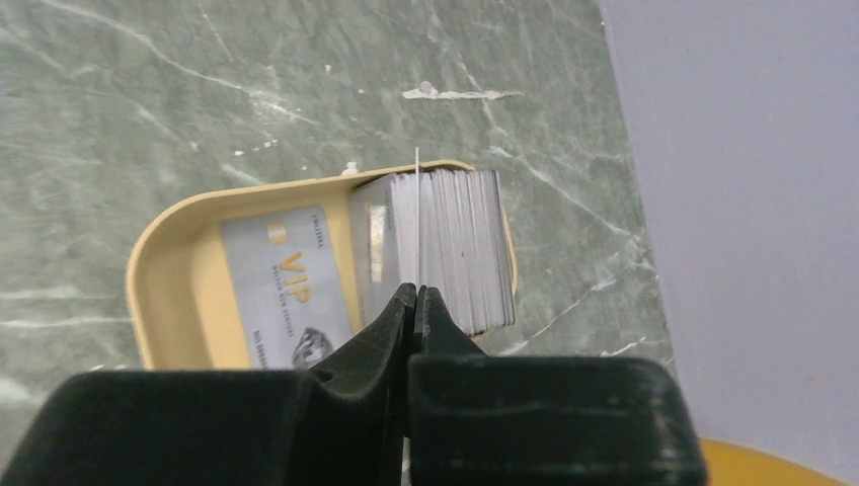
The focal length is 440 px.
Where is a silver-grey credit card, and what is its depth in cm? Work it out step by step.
Location: (282, 262)
Edge pixels: (237, 301), (339, 277)
Size in the image = √((339 − 237)² + (301 − 277)²) = 105 px
Real size ≈ 5.3 cm
Distance from the camera = focal length × real size ÷ size in the image = 440 × 5.3 ÷ 105 = 22.2 cm
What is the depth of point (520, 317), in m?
0.319
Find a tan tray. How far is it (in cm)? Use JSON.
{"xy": [183, 306], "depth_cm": 20.9}
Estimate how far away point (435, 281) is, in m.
0.217
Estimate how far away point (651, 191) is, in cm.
40.0
